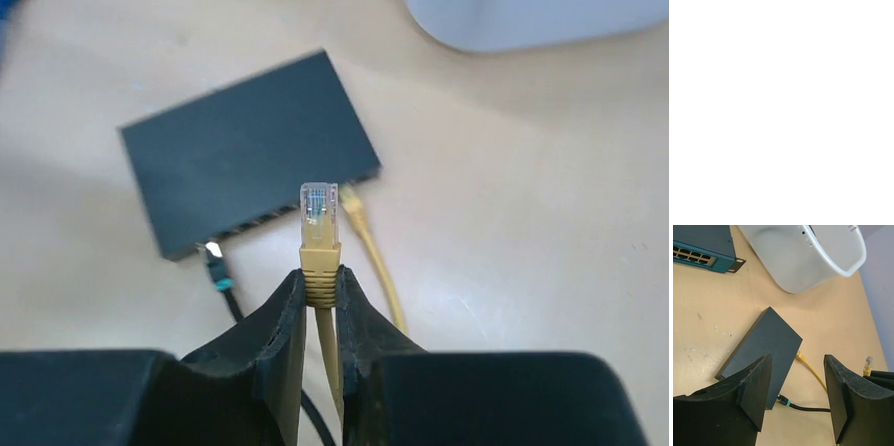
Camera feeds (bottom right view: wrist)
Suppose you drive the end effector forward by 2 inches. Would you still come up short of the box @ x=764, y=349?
yes
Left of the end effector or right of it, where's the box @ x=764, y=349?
left
